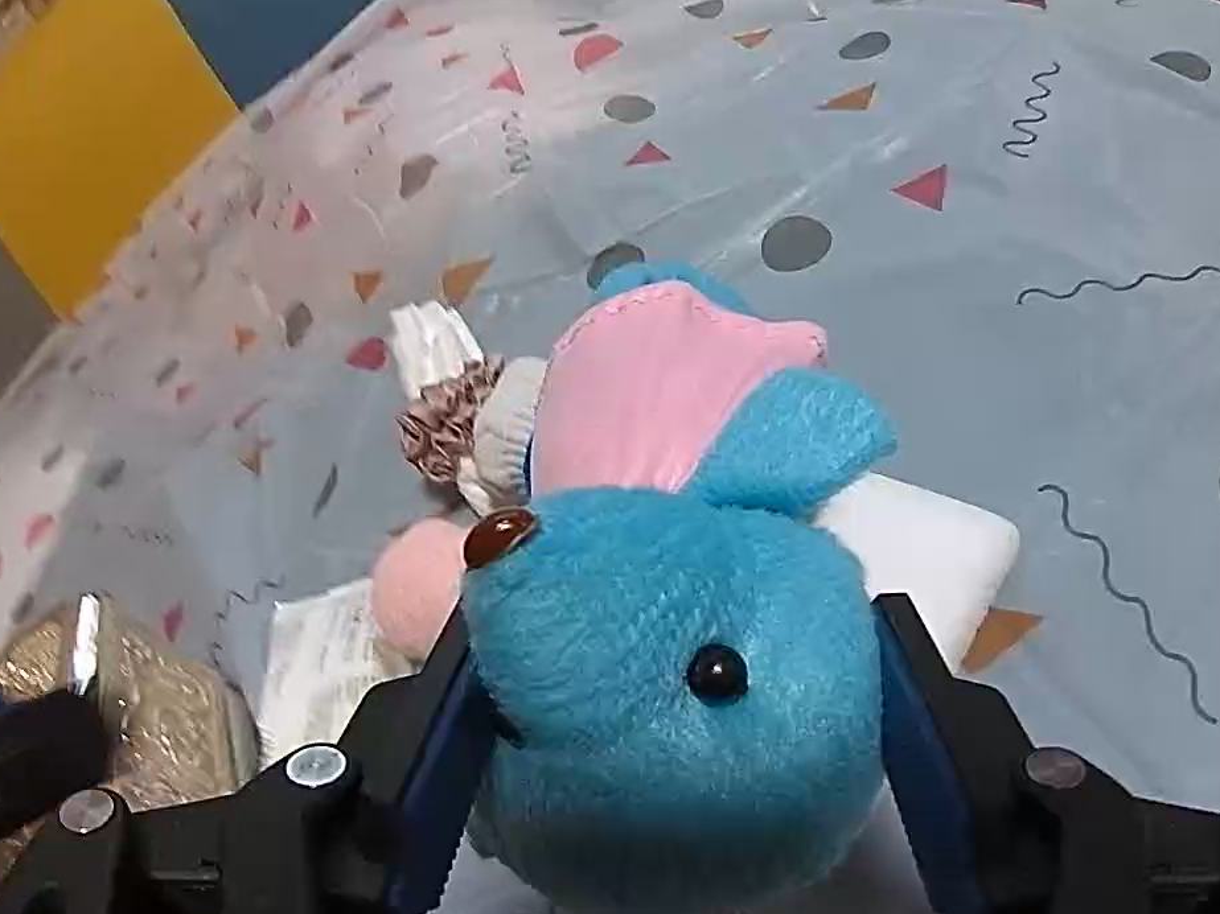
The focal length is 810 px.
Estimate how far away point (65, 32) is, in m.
0.701
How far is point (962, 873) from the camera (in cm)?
6.6
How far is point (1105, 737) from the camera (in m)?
0.173
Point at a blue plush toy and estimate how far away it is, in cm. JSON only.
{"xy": [674, 646], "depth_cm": 9.8}
